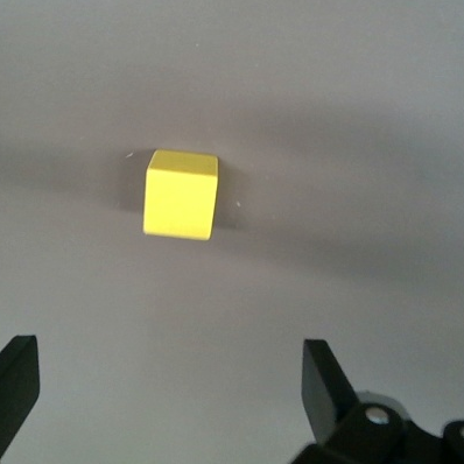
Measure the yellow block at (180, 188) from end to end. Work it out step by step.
True size: about 6.5 cm
Endpoints: (175, 236), (184, 152)
Size in the image = sqrt((184 - 175)^2 + (236 - 152)^2) = 84 px
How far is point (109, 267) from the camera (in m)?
0.395
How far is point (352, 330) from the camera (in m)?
0.410
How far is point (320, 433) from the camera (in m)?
0.126
